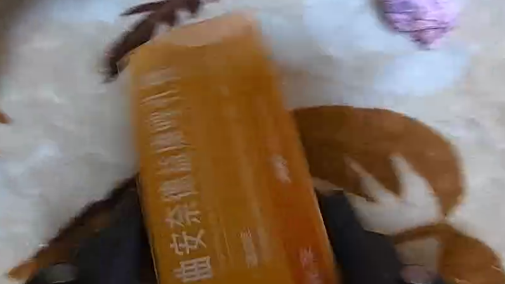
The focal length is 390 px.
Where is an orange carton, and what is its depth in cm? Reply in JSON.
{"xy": [235, 199], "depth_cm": 10.1}
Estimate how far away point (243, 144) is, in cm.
10.9
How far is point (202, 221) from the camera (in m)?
0.099
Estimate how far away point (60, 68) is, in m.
0.152
